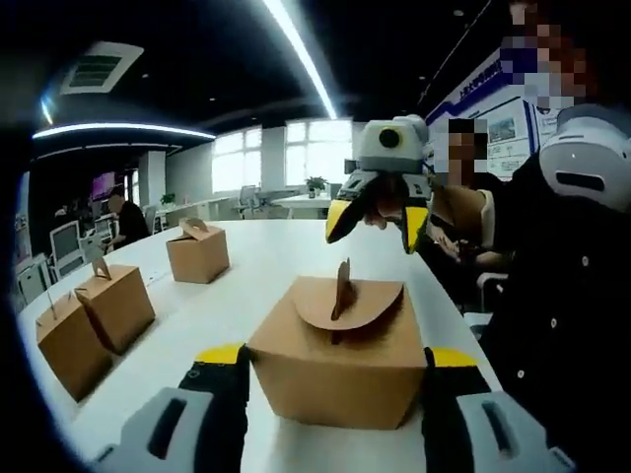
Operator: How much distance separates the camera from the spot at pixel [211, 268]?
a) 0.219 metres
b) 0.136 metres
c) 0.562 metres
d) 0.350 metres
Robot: d) 0.350 metres
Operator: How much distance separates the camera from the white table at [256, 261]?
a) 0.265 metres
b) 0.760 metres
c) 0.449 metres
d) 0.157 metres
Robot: c) 0.449 metres
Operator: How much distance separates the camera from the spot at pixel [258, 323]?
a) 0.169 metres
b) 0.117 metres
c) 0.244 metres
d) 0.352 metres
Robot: c) 0.244 metres
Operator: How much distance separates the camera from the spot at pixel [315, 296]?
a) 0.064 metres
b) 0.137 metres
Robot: b) 0.137 metres
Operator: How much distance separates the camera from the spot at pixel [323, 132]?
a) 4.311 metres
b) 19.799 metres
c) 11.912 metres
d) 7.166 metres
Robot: a) 4.311 metres
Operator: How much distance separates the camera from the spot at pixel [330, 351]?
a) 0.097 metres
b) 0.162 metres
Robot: a) 0.097 metres
